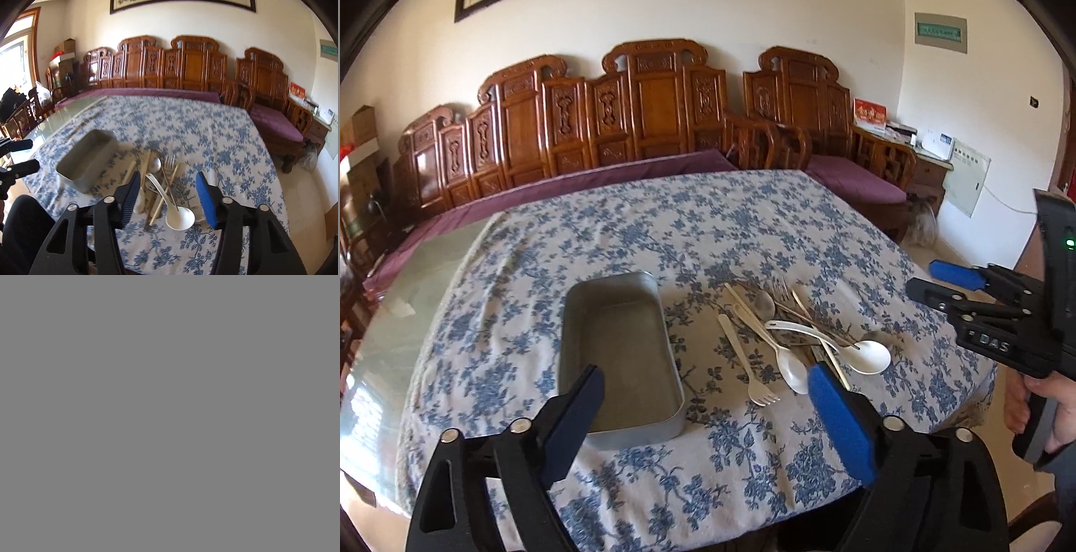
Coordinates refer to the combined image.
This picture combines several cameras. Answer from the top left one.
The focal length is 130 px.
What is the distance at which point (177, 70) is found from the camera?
125.0 centimetres

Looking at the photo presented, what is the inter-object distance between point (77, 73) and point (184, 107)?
2042mm

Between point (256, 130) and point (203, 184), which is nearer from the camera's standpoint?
point (203, 184)

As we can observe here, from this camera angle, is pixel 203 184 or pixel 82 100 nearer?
pixel 203 184

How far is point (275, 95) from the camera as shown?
3.336 feet

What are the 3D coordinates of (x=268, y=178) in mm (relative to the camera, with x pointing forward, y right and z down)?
(300, 309, 108)

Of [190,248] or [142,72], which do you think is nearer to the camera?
[190,248]

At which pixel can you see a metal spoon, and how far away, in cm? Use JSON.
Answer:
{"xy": [156, 164], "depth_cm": 35.7}

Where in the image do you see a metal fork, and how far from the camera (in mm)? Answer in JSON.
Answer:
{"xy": [170, 161], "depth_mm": 366}

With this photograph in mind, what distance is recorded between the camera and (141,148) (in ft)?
1.343

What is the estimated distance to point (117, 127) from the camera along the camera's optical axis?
51.5 centimetres

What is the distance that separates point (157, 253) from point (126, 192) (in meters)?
0.193

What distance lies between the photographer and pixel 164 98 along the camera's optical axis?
2.540 feet

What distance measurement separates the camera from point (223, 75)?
44.97 inches

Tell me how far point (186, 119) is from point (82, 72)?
2009 millimetres

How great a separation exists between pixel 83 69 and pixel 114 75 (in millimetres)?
694

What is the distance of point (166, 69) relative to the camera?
1.267m

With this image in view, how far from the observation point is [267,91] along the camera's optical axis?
1.042 metres

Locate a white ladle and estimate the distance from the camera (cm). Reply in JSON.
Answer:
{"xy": [179, 215], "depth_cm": 23.5}

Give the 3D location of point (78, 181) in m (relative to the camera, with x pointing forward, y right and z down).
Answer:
(0.240, -0.207, 0.088)
